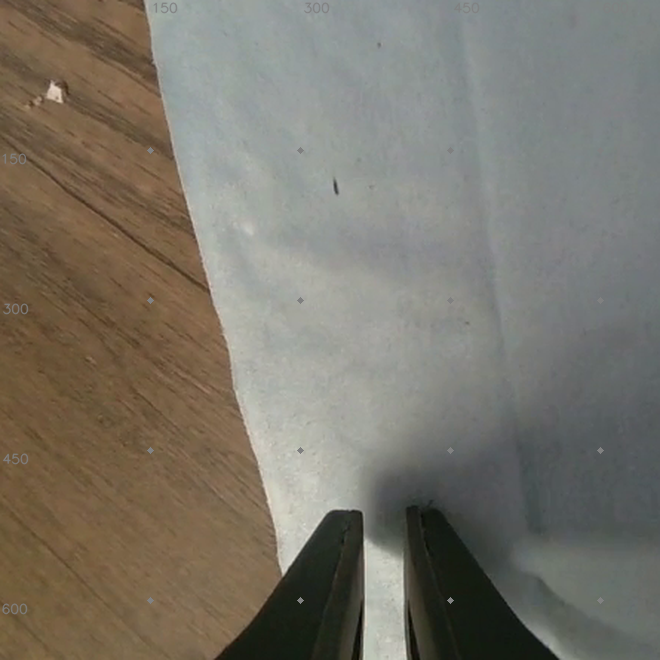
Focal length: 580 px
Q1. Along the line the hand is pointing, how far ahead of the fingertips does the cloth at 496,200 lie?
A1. 0.005 meters or so.

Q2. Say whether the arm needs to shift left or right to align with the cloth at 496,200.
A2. That's right.

